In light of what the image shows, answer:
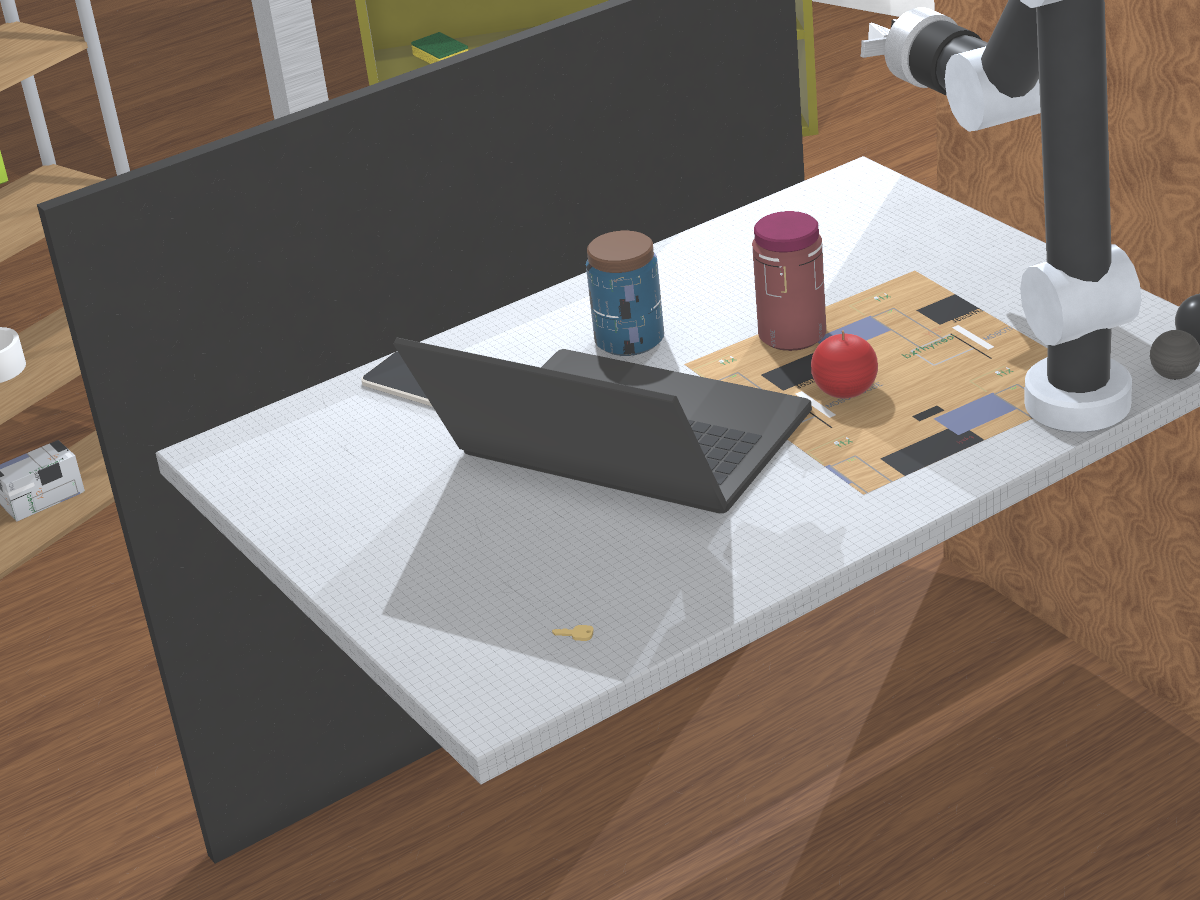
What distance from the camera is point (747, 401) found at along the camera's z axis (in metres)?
2.29

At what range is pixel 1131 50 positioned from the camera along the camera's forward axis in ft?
8.15

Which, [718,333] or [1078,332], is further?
[718,333]

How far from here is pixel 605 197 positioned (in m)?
2.73

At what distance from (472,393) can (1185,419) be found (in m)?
0.96

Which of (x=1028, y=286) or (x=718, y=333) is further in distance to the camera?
(x=718, y=333)

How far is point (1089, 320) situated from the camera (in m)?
2.14

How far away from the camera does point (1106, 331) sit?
217.2cm

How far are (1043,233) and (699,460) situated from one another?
2.788 feet

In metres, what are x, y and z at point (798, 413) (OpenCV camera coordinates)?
(0.201, -0.037, 2.261)

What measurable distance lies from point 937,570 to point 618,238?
99.0cm

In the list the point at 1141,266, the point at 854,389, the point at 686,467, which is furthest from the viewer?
the point at 1141,266

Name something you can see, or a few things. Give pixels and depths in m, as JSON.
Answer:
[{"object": "ball", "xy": [1175, 354], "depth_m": 2.236}, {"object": "key", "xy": [576, 632], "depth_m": 2.010}]

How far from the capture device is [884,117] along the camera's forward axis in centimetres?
442.5

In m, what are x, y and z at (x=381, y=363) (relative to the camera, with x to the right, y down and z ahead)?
(-0.238, -0.094, 2.435)

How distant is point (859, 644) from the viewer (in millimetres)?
3049

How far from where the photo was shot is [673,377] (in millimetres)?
2343

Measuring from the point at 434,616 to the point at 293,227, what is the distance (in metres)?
0.62
